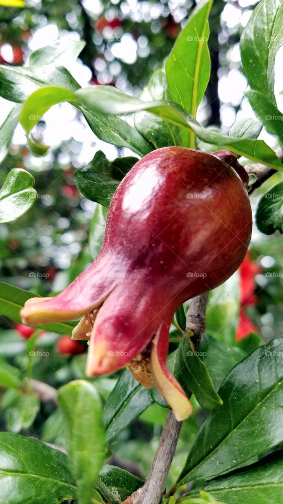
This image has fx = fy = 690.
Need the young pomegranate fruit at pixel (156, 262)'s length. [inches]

1.9

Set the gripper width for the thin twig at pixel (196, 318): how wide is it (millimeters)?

4

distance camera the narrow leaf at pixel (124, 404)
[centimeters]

17.5

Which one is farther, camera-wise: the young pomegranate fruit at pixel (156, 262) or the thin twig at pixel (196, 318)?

thin twig

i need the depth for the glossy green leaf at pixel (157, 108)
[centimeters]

12.0

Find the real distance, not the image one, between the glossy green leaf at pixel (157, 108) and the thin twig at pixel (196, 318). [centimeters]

6.0

